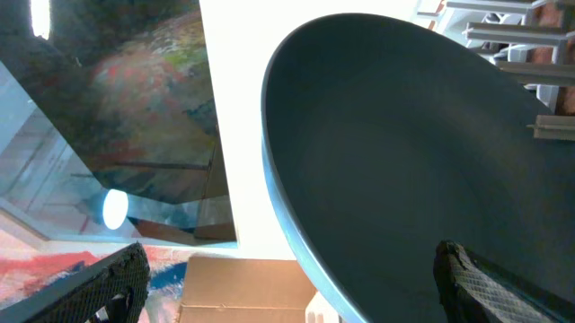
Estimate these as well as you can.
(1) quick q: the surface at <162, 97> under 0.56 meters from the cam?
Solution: No
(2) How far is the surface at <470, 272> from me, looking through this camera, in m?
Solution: 0.08 meters
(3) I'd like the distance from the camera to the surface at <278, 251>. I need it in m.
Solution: 1.34 meters
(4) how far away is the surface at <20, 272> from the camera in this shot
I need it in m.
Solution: 1.26 meters
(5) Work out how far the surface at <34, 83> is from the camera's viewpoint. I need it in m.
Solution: 1.17 meters
